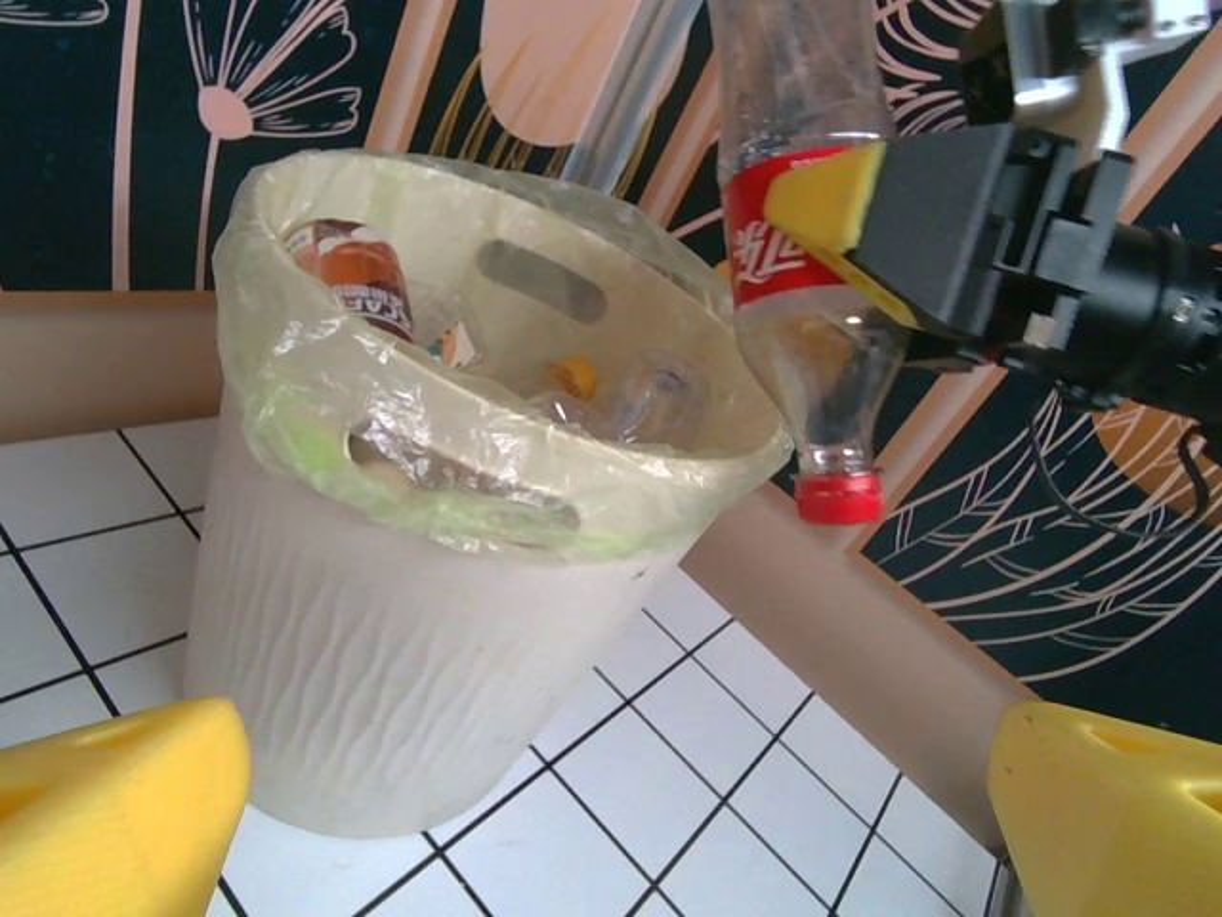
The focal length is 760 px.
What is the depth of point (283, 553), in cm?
30.7
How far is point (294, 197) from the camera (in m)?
0.345
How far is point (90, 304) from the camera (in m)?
0.511
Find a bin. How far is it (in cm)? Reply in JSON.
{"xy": [392, 629], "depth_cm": 30.9}
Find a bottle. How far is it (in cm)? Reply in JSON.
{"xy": [804, 100], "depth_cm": 25.5}
